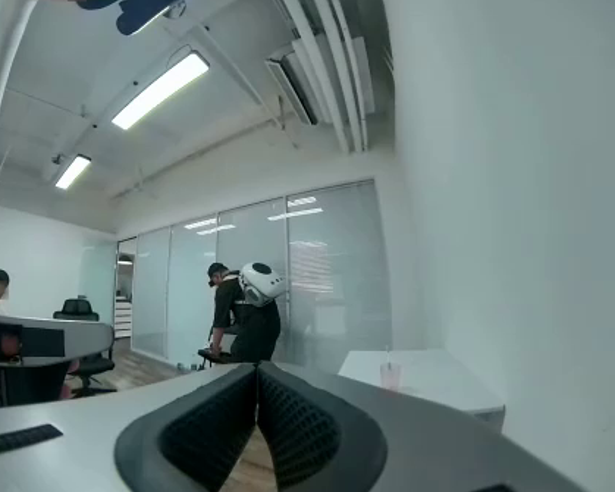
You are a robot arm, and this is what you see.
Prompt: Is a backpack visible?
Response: Yep

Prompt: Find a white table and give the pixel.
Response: (441, 381)

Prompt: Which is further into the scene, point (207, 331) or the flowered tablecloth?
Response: No flowered tablecloth visible

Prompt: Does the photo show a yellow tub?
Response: Nope

